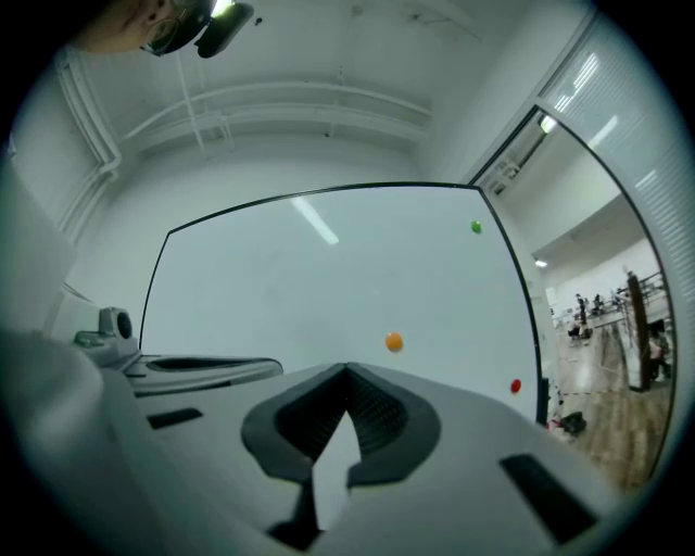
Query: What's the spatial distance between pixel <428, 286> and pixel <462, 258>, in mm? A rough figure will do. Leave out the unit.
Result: 116
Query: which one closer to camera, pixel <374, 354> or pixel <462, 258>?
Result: pixel <374, 354>
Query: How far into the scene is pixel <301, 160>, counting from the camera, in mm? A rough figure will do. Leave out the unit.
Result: 1375
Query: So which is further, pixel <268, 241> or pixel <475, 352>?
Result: pixel <268, 241>
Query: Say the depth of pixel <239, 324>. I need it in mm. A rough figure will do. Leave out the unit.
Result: 313
